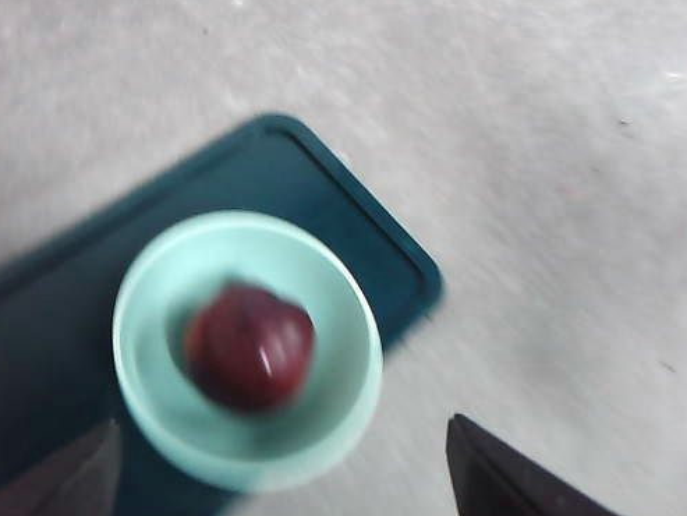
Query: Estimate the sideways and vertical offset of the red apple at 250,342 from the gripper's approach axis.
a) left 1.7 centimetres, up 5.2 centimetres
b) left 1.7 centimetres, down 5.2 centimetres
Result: b
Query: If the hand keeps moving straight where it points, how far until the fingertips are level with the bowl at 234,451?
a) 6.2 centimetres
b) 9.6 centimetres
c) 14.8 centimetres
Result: c
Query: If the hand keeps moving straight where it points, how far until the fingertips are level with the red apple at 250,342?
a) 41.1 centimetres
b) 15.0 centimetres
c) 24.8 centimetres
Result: b
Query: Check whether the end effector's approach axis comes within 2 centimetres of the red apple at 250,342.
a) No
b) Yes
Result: a
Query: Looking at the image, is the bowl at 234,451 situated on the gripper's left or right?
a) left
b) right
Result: a
